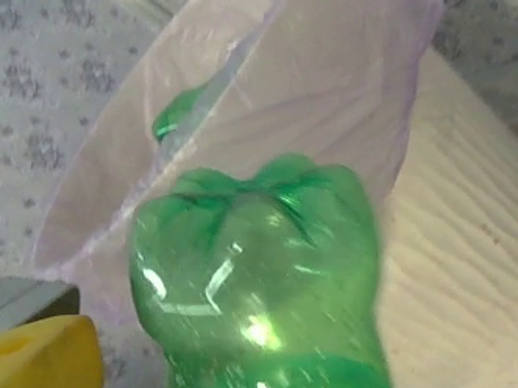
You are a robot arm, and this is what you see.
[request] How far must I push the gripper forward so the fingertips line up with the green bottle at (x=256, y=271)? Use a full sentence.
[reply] In the gripper's forward direction, the gap from the tips to the green bottle at (x=256, y=271) measures 3.9 cm.
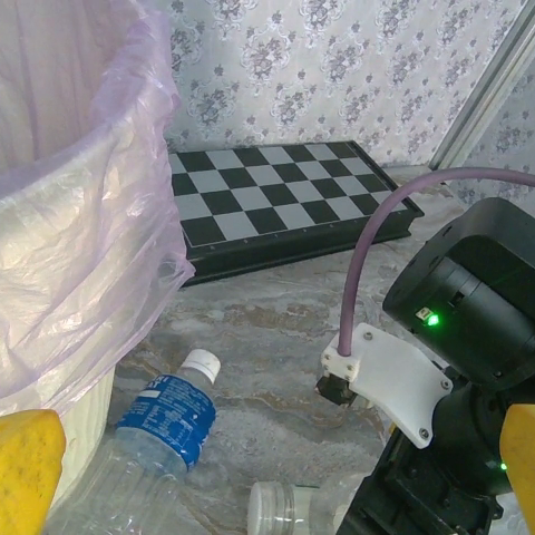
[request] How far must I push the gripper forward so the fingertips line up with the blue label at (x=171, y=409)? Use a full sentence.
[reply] In the gripper's forward direction, the gap from the tips to the blue label at (x=171, y=409) measures 16.5 cm.
